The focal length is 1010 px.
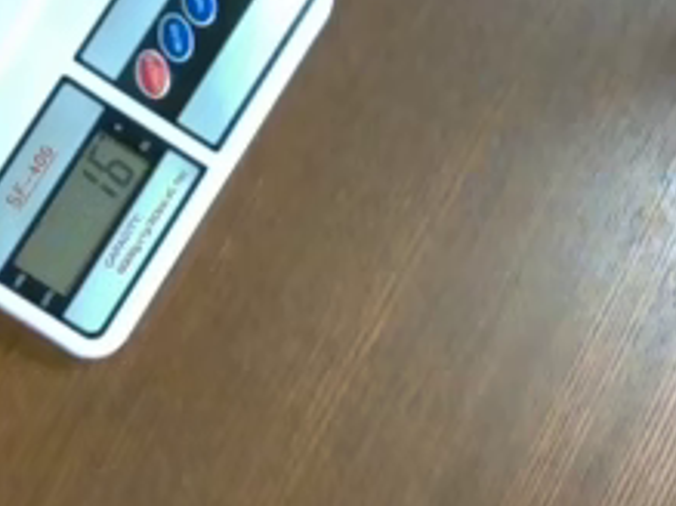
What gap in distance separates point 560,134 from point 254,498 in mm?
163

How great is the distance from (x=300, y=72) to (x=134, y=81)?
62 millimetres

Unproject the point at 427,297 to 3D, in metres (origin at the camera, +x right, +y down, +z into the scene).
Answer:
(0.028, 0.016, 0.354)

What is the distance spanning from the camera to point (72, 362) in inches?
12.72

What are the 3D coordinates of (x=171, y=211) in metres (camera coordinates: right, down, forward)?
(-0.054, -0.014, 0.325)

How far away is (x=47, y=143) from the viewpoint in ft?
1.030

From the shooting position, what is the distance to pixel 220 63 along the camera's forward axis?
336 mm

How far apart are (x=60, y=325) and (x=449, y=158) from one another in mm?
145

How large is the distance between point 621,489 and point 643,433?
0.020m

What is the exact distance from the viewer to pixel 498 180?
368 millimetres

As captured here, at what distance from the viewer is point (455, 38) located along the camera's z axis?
374 millimetres

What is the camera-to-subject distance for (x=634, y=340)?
0.367 m

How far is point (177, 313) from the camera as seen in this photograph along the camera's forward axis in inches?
13.16

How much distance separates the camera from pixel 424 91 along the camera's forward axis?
0.368 meters

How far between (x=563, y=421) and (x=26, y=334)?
0.181 m

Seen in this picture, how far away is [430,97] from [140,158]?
0.346 feet

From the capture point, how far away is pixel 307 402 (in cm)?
33.8

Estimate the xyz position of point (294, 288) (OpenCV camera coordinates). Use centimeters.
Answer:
(-1.6, 1.2, 34.5)
